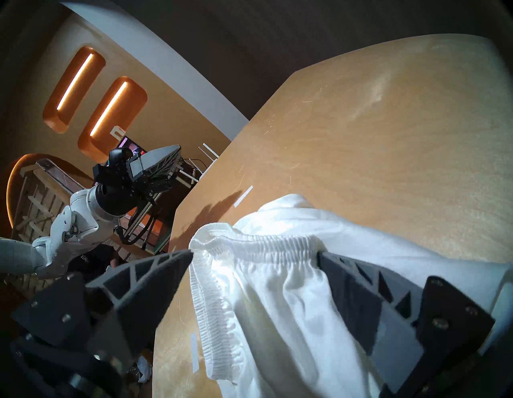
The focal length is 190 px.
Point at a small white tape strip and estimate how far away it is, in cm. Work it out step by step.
Pixel: (250, 188)
Edges: (234, 206), (252, 185)
Size in pixels = √((252 − 234)² + (206 − 185)²) = 28 px
Actual size ≈ 4.6 cm
Depth = focal length × actual size ÷ size in pixels = 190 × 4.6 ÷ 28 = 31.2 cm
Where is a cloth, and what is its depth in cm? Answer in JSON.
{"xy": [275, 336], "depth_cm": 10.7}
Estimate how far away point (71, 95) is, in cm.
157.1
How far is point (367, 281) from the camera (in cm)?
7.1
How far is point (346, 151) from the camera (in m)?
0.198
